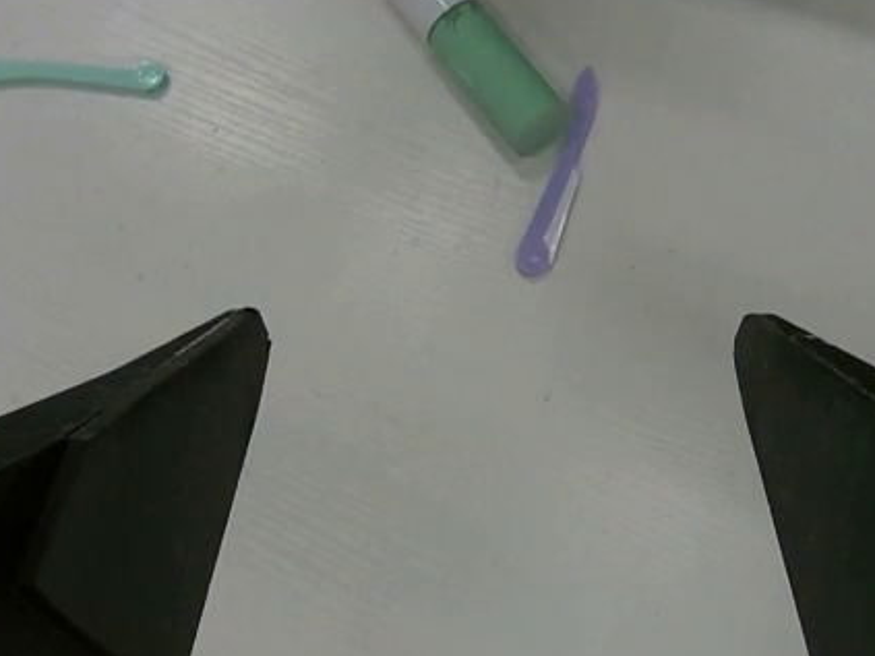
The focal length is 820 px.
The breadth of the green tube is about 3.0 cm.
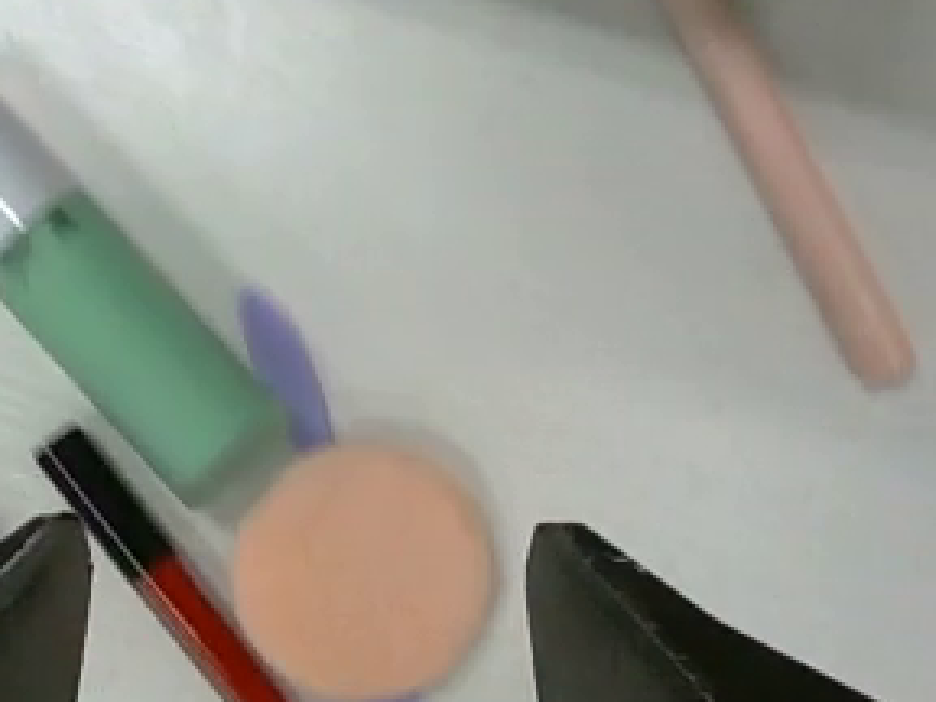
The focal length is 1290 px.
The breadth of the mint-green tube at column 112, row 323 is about 2.9 cm.
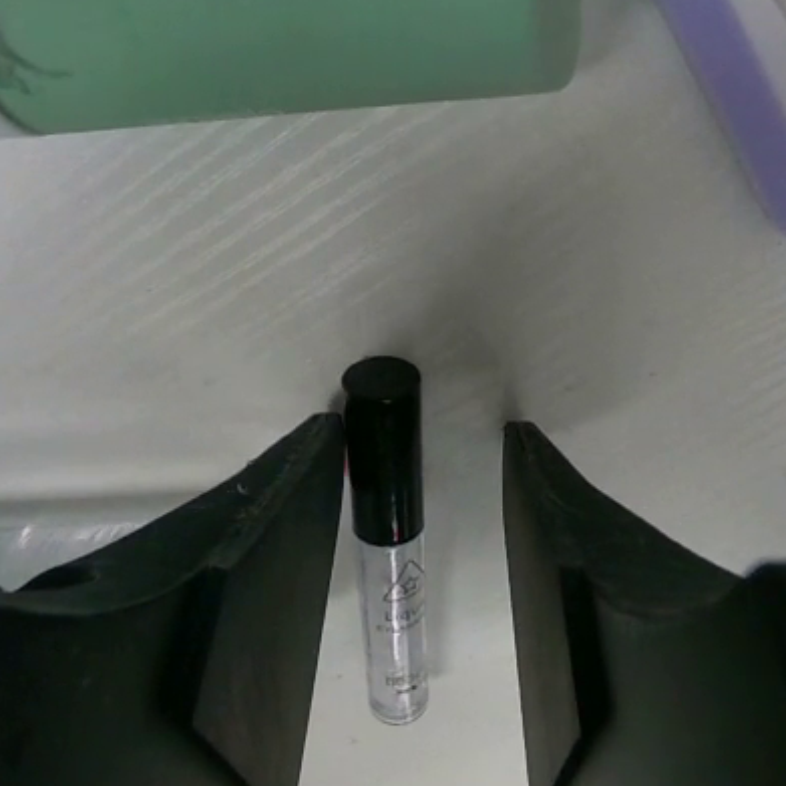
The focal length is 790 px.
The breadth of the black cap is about 1.3 cm.
